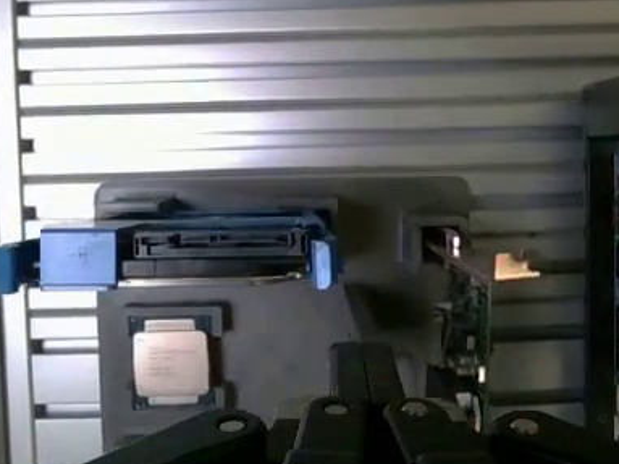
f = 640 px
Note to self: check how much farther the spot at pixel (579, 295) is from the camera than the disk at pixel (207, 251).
6 inches
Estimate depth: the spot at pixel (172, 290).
15 inches
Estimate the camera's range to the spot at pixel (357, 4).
14 inches
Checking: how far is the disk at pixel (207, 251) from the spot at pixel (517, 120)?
9 inches
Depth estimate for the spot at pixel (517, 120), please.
15 inches
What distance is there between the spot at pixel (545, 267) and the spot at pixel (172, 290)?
9 inches
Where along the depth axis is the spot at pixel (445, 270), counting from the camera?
14 inches
